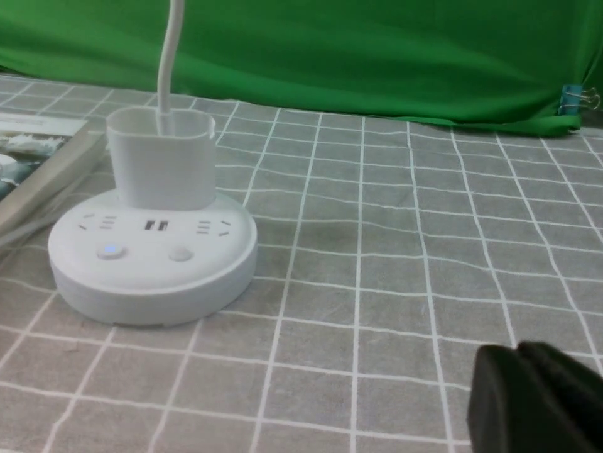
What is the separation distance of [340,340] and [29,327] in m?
0.184

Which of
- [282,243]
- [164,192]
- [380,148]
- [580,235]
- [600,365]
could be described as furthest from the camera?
[380,148]

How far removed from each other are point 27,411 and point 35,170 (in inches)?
7.76

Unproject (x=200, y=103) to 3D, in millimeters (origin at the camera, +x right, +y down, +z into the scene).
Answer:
(-117, -141, 661)

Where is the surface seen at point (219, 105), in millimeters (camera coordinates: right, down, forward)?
(-94, -139, 660)

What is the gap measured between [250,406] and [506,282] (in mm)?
212

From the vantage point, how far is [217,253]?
1.191 ft

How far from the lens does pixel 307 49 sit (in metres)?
0.649

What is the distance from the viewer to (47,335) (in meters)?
0.335

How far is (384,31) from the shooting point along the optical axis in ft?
2.064

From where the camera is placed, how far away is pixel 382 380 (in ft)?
1.060

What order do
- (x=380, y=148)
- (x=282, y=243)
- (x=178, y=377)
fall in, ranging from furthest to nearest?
(x=380, y=148), (x=282, y=243), (x=178, y=377)

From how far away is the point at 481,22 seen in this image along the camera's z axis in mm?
612

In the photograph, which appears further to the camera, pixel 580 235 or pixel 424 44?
pixel 424 44

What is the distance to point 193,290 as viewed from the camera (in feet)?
1.119

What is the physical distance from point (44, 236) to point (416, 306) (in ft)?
0.879

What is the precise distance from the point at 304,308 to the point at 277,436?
9.8cm

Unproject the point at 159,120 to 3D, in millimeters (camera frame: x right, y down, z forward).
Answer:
(-95, -71, 386)

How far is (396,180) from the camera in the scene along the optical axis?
20.82 inches

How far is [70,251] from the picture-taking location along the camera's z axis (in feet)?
1.173

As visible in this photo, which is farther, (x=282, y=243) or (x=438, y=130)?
(x=438, y=130)

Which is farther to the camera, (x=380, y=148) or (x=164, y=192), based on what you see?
(x=380, y=148)

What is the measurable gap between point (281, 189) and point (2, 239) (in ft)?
0.719
